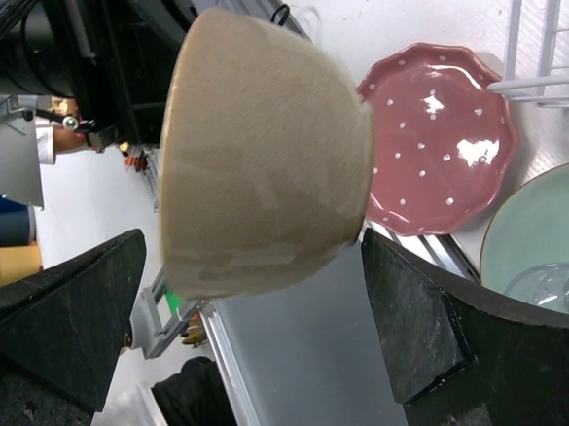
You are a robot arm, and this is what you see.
Input: Hit the mint-green plate at 526,236 from its right side, as seen in the image: would it move toward the picture's middle?
Options: yes | no
Output: yes
Input: Which way should the camera pan to push the pink dotted plate at 446,133 out of the frame as quickly as possible: left or right?
Options: right | left
Output: left
